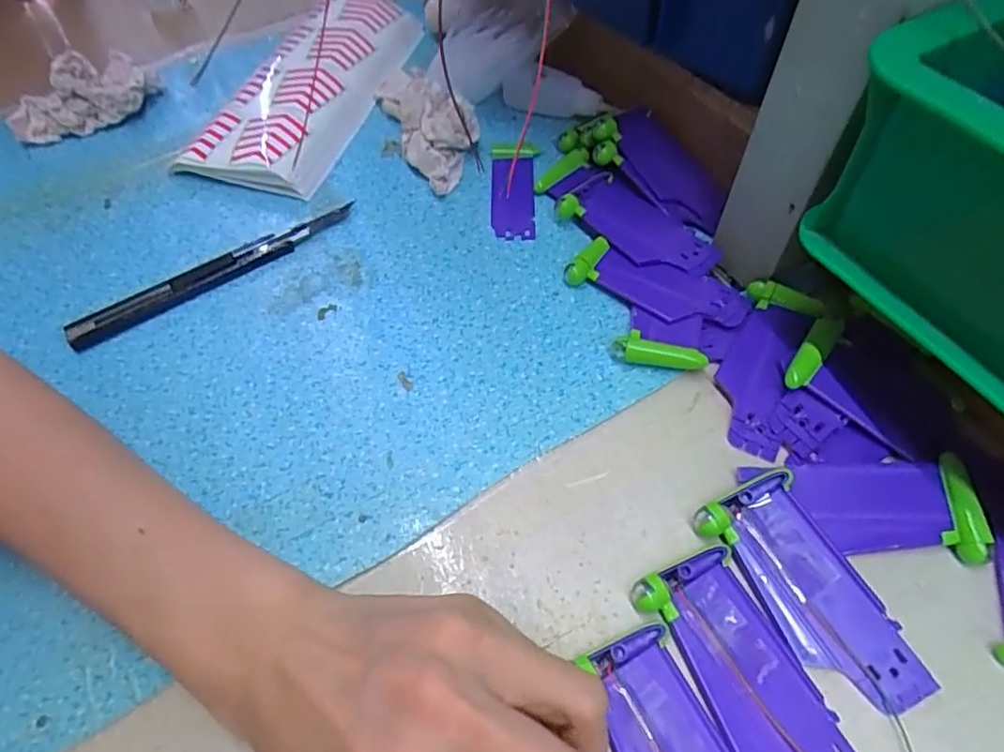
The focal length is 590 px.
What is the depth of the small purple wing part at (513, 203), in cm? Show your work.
Edge pixels: (512, 144), (511, 239)
Actual span: about 5.8 cm
Span in the image = sqrt((512 - 511)^2 + (239 - 144)^2) = 95 px
Depth = focal length * actual span / span in the image = 590 * 5.8 / 95 = 36.0 cm
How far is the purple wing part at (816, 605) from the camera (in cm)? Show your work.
Edge pixels: (742, 485), (901, 713)
Actual span: about 10.6 cm
Span in the image = sqrt((901 - 742)^2 + (713 - 485)^2) = 278 px
Depth = focal length * actual span / span in the image = 590 * 10.6 / 278 = 22.5 cm
